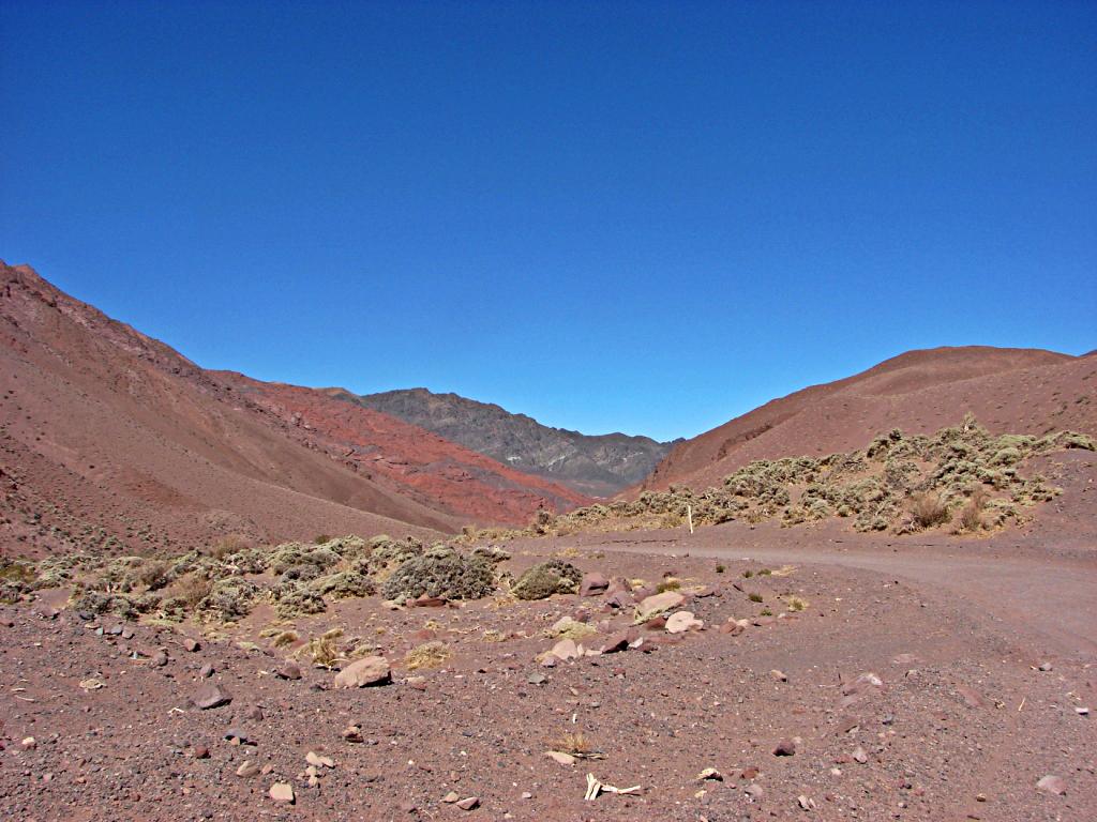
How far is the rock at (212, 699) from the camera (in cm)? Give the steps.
Opposite edges: (192, 702), (230, 694)
Actual size ≈ 33.7 cm
Apparent size = sqrt((230 - 192)^2 + (702 - 694)^2) = 39 px
Focal length ≈ 740 px
Distance from the camera = focal length * actual size / apparent size = 740 * 33.7 / 39 = 639.4 cm
